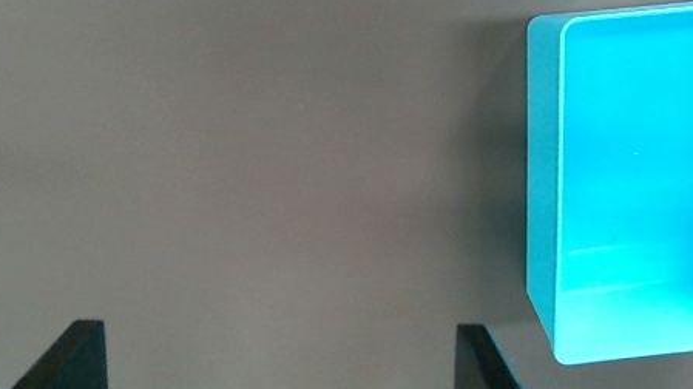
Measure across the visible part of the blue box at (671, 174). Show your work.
Physical span ≈ 31.7 cm
Edges: (671, 5), (671, 352)
Span in pixels = 352 − 5 = 347 px
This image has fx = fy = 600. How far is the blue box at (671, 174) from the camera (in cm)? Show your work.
Distance = focal length × physical span / span in pixels = 600 × 31.7 / 347 = 54.8 cm
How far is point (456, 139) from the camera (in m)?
0.59
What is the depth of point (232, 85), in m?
0.57
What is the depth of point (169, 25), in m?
0.56
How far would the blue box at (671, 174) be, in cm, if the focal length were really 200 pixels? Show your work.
Distance = focal length × physical span / span in pixels = 200 × 31.7 / 347 = 18.3 cm
